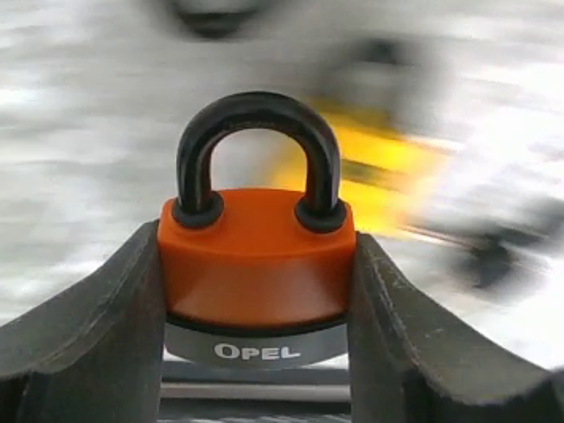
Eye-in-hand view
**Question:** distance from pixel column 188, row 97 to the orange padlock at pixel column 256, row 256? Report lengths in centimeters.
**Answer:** ~7.9 cm

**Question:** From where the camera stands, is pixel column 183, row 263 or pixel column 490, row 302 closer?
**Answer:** pixel column 183, row 263

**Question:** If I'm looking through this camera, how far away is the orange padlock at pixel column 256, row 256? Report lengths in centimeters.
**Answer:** ~12.9 cm

